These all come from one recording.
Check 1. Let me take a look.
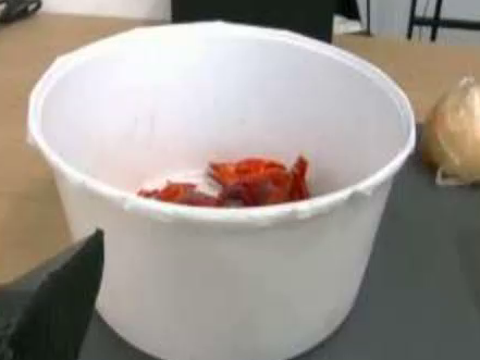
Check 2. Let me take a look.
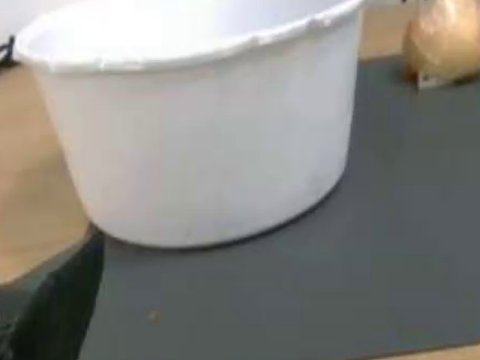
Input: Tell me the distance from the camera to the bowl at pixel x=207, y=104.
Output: Around 10.4 inches
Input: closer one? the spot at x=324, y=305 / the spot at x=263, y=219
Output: The spot at x=324, y=305
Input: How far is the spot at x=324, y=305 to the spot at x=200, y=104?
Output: Around 3.7 inches
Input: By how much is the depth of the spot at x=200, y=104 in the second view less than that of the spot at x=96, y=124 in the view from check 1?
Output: 4.2 inches
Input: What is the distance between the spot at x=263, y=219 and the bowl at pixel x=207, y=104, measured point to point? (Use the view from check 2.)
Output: Around 2.5 inches
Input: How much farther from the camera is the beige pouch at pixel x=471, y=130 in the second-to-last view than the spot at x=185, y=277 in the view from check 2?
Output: 6.1 inches
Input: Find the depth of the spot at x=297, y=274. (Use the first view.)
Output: Around 10.1 inches
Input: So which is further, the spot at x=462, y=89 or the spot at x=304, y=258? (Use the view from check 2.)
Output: The spot at x=462, y=89
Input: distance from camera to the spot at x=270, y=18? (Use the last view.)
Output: Around 17.1 inches
